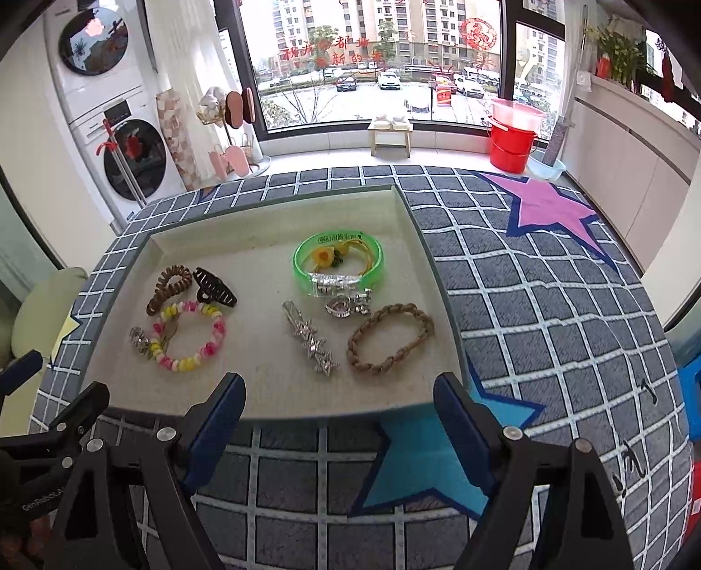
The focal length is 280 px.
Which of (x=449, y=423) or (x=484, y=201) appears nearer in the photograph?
(x=449, y=423)

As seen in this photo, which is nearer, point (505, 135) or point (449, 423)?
point (449, 423)

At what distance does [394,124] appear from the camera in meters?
1.503

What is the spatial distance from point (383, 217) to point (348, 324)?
0.128 metres

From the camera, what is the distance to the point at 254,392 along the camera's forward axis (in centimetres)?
16.7

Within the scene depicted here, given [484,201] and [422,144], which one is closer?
[484,201]

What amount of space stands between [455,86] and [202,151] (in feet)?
5.749

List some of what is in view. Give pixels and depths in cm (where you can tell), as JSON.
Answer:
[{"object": "rhinestone star hair clip", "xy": [311, 337], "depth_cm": 18.4}, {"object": "translucent green bangle", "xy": [339, 261]}, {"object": "shallow cream tray", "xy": [405, 212], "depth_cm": 24.3}, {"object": "brown coil hair tie", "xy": [168, 289]}, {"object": "silver heart pendant", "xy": [346, 304], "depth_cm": 20.1}, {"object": "small silver charm", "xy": [138, 339], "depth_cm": 19.4}]

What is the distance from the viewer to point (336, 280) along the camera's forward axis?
7.98 inches

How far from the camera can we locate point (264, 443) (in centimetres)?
14.6

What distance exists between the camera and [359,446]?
0.143m

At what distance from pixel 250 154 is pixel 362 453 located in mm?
1969

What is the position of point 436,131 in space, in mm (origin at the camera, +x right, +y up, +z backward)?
(590, 1052, -1624)

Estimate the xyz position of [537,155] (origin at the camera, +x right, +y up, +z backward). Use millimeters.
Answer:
(1315, 924, -1470)

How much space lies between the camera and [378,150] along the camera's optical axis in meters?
1.711

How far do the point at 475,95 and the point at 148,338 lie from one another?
2.118 meters

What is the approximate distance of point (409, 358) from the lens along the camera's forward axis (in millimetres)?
177

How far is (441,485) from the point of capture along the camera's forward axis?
12.2 cm
